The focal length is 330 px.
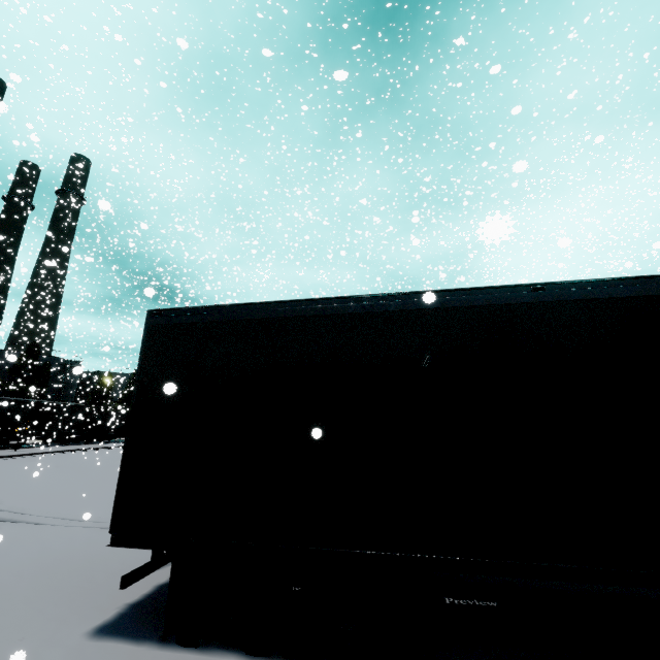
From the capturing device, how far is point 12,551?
19.3 ft

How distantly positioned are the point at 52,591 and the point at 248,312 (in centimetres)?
463

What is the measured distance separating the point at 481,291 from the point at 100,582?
6572 mm

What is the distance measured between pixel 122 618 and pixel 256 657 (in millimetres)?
1831

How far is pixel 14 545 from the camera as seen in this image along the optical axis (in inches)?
243

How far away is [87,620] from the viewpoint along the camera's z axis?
12.5 ft

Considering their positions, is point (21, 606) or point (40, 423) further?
point (40, 423)

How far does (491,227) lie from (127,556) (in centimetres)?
735

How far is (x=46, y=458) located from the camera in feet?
88.1

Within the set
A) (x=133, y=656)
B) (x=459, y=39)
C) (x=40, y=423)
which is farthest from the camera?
(x=40, y=423)

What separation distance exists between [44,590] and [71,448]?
1539 inches

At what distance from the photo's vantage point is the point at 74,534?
6820 mm

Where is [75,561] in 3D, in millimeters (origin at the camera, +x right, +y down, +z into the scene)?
(-4198, 3823, 5449)

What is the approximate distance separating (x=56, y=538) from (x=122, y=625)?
14.1 feet

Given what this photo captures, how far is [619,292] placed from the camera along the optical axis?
11.5 feet

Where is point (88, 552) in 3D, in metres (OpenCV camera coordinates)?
(-4.30, 3.95, 5.87)

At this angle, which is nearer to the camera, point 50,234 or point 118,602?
point 118,602

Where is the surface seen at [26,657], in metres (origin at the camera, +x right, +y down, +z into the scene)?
(-2.91, 3.14, 3.17)

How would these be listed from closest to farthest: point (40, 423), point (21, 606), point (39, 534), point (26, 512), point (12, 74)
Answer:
point (21, 606) < point (12, 74) < point (39, 534) < point (26, 512) < point (40, 423)

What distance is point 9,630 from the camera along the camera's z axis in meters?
3.58

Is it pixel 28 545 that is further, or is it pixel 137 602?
pixel 28 545

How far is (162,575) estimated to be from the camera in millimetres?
4938

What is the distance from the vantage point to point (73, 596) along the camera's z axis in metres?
4.32
